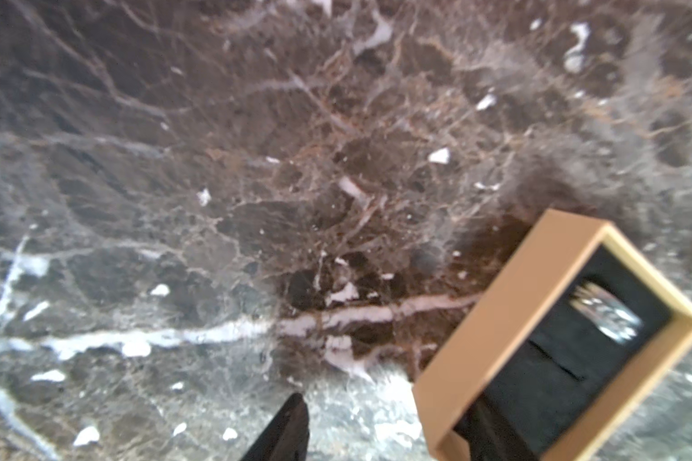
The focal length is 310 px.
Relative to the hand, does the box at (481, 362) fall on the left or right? right
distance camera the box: approximately 8.8 centimeters
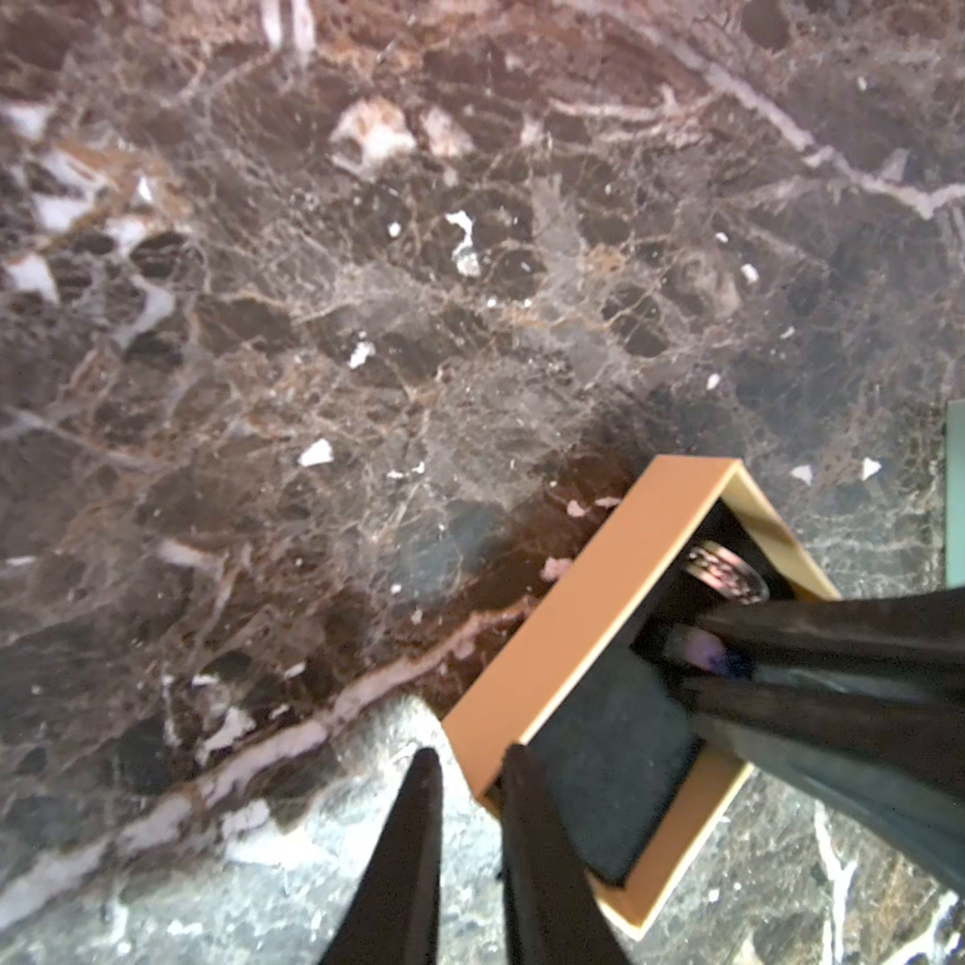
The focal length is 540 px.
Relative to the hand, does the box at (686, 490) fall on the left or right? right
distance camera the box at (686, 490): approximately 11.1 centimeters
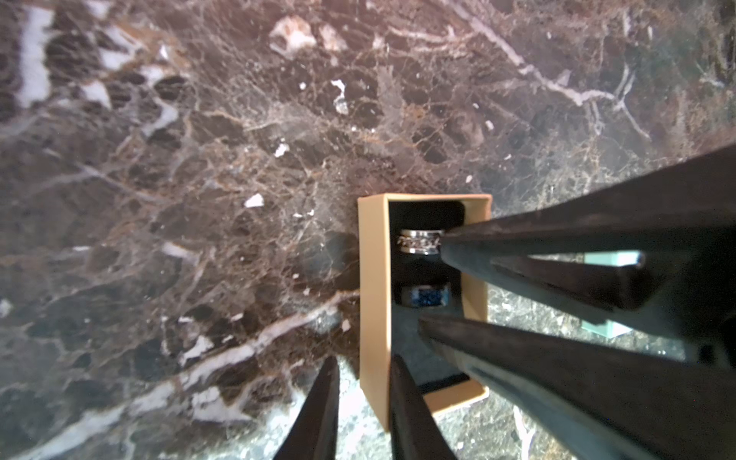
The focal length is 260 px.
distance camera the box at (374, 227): approximately 9.5 centimeters
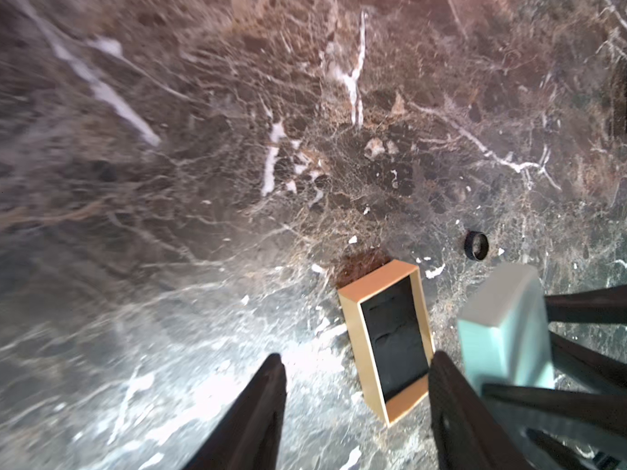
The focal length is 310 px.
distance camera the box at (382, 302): approximately 19.2 centimeters
